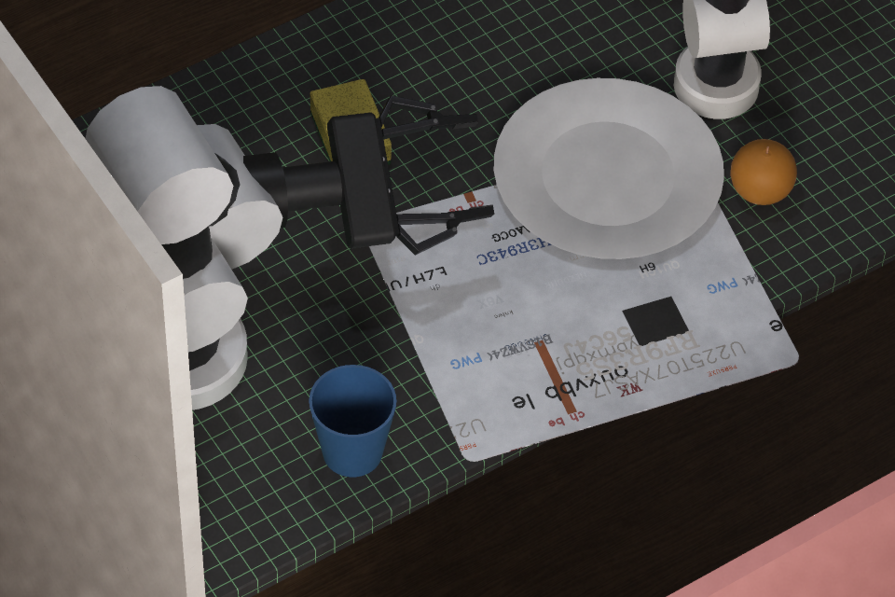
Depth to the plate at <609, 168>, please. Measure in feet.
approximately 11.2 ft
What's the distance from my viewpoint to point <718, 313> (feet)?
approximately 10.9 ft
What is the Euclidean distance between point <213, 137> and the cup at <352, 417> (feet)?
approximately 1.1 ft
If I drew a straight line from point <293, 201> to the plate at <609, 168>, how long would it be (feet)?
approximately 1.3 ft
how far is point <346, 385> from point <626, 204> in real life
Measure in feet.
approximately 1.4 ft
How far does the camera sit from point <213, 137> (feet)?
approximately 10.4 ft
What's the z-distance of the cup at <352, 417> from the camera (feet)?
approximately 10.5 ft
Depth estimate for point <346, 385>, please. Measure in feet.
approximately 10.4 ft
